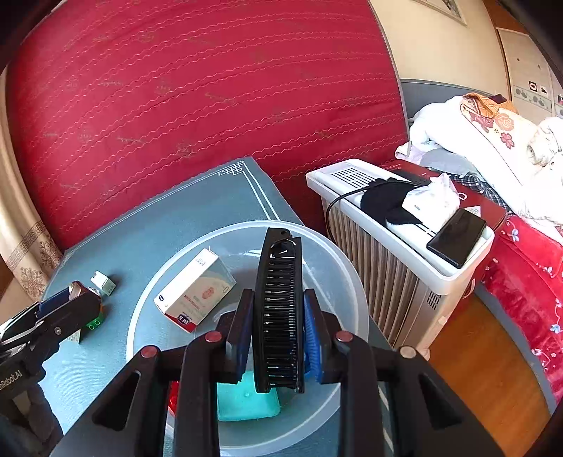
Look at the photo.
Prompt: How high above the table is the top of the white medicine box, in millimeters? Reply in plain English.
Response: The top of the white medicine box is 54 mm above the table.

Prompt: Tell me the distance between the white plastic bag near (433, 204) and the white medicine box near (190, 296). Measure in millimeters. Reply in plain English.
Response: The distance of the white plastic bag near (433, 204) from the white medicine box near (190, 296) is about 394 mm.

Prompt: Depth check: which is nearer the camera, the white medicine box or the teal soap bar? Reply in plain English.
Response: Between the white medicine box and the teal soap bar, the lens is nearest to the teal soap bar.

